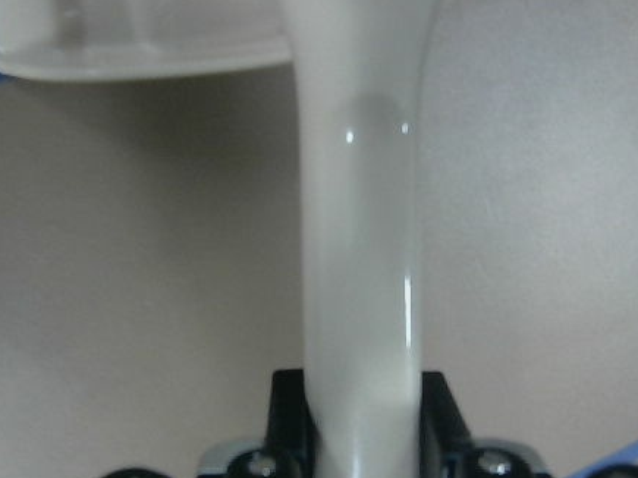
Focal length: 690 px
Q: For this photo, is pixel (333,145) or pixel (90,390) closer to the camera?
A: pixel (333,145)
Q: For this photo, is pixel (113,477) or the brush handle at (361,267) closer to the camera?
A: pixel (113,477)
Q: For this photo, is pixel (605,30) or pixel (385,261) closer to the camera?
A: pixel (385,261)
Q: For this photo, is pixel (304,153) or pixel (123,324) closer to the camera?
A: pixel (304,153)
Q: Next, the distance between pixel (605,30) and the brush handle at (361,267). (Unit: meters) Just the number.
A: 0.202
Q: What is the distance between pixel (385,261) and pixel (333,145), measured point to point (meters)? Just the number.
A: 0.025
